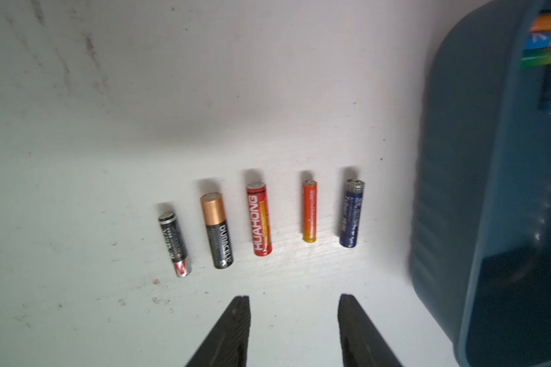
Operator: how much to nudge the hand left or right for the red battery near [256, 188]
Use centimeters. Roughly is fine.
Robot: Left: 3 centimeters.
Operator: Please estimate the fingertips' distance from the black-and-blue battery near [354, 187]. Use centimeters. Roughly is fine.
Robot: Roughly 9 centimeters.
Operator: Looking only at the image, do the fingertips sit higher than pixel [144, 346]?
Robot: Yes.
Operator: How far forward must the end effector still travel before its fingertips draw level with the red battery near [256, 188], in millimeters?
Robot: Roughly 64 millimeters.
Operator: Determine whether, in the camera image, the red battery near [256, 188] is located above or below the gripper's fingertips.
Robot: Above.
